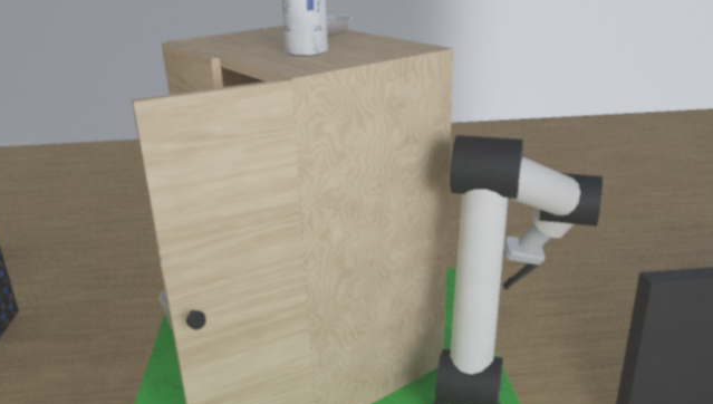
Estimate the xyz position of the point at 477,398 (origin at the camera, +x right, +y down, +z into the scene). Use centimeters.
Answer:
(19.3, 31.5, 102.6)

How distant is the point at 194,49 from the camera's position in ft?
3.560

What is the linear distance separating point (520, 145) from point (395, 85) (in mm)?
205

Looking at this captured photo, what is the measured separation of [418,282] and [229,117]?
48.5 cm

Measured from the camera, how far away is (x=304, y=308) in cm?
98.9

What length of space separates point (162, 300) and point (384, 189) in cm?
62.9

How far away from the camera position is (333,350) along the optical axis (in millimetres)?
1063

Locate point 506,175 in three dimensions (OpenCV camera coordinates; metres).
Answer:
(0.219, -0.038, 0.948)

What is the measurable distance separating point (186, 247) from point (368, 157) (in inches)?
11.83

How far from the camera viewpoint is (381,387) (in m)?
1.169

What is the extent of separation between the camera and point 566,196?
43.23 inches

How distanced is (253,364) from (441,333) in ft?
1.324

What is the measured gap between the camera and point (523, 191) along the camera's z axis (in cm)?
102.3

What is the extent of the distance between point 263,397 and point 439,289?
0.374 metres

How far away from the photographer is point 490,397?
101.9cm

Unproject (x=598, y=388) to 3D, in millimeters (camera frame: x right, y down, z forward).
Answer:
(972, 751, 2577)

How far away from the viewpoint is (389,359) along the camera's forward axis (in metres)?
1.160

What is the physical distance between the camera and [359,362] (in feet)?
3.649
